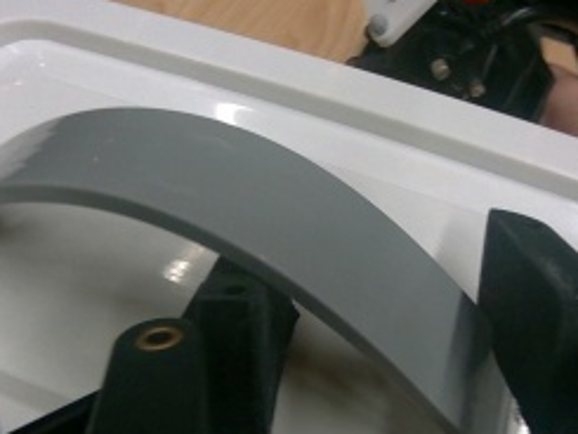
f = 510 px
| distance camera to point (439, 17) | 18.9 centimeters. |
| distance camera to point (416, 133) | 15.8 centimeters. |
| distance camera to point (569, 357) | 7.1 centimeters. |
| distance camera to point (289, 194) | 9.6 centimeters. |
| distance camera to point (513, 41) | 19.3 centimeters. |
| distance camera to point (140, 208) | 8.8 centimeters. |
